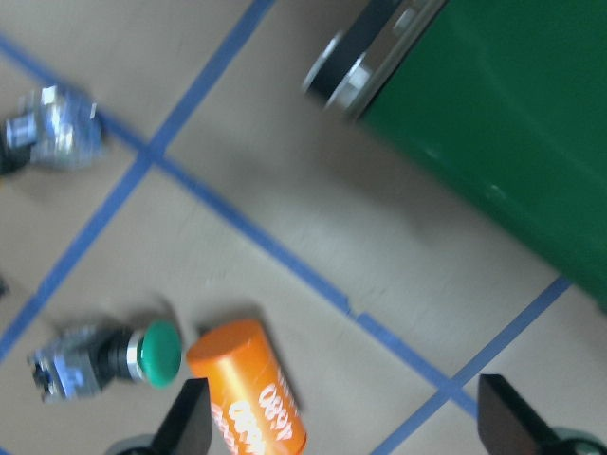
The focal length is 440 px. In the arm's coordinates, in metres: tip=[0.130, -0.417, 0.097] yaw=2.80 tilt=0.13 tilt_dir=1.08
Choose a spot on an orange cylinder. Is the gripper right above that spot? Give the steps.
Orange cylinder: at (253, 408)
Where the gripper would land: (330, 283)
Offset right in the image: about -0.047 m
Offset up in the image: about -0.074 m
Image right, in the arm's axes = (cos(yaw), sin(yaw)) = (cos(2.80), sin(2.80)) = (-0.942, 0.335)
Image up, in the arm's axes = (-sin(yaw), cos(yaw)) = (-0.335, -0.942)
Move = offset right * image right + offset up * image up = -0.047 * (-0.942, 0.335) + (-0.074) * (-0.335, -0.942) = (0.069, 0.054) m
Goal = tip + move = (0.130, -0.417) + (0.069, 0.054) = (0.199, -0.363) m
Length of the move = sqrt(0.069^2 + 0.054^2) = 0.088 m
Lined up (within 0.02 m)? 0.088 >= 0.02, so no
